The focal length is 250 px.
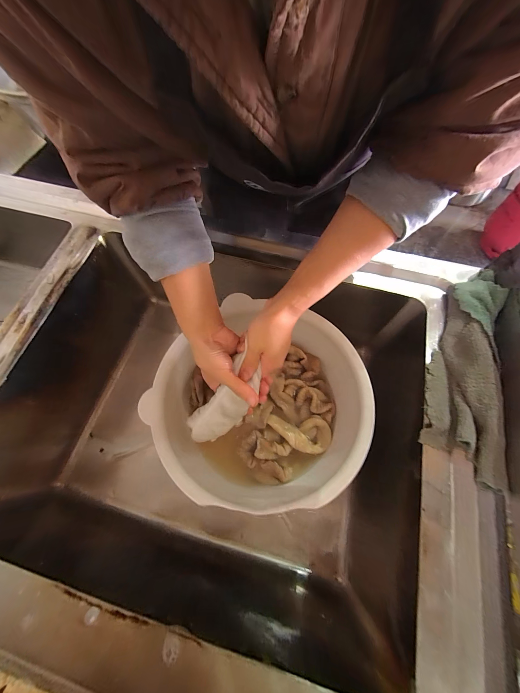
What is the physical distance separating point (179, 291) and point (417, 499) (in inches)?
13.72

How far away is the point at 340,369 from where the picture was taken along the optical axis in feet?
1.385

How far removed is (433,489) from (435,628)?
107mm

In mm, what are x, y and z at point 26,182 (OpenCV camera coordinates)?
(-403, -282, 431)

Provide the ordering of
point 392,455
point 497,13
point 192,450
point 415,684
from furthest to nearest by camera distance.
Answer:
point 192,450 > point 392,455 > point 415,684 > point 497,13

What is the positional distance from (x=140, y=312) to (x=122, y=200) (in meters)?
0.322

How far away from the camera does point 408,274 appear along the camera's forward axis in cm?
34.9

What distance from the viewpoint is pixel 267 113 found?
0.158m

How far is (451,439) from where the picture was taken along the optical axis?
27.0 cm

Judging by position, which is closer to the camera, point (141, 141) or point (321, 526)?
point (141, 141)

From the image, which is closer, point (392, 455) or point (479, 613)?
point (479, 613)

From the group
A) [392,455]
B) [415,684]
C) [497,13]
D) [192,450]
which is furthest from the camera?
[192,450]

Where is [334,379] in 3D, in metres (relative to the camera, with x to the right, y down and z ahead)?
(0.130, 0.057, 0.440)

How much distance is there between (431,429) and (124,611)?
0.349 metres

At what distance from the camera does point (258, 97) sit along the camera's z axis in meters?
0.149

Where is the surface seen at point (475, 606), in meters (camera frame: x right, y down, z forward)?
(0.188, 0.227, 0.219)

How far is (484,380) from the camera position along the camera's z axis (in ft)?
0.892

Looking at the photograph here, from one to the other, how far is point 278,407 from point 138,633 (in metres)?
0.298

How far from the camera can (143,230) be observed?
273 mm

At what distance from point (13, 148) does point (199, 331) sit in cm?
94.6

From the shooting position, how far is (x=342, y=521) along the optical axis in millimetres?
406

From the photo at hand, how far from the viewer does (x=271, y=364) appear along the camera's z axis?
316 mm
